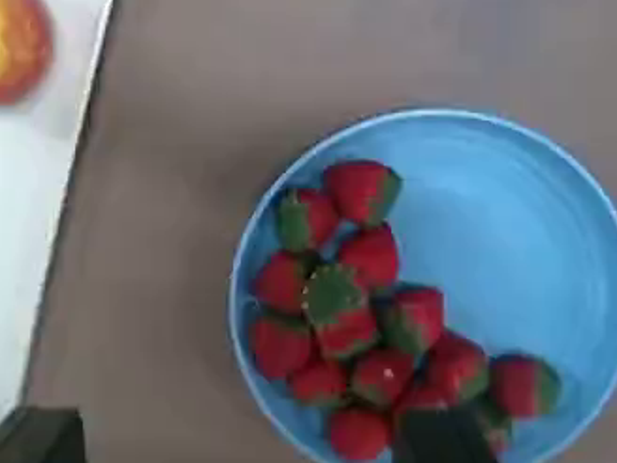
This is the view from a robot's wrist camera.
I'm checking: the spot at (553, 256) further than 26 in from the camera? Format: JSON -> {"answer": false}
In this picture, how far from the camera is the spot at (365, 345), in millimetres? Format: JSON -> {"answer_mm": 359}
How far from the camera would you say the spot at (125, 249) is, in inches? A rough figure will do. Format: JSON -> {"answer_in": 15}
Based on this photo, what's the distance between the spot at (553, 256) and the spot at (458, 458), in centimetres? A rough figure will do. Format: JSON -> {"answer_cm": 27}
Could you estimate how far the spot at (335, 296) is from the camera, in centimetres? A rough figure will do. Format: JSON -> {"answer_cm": 33}
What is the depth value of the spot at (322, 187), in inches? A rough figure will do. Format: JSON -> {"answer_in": 14}
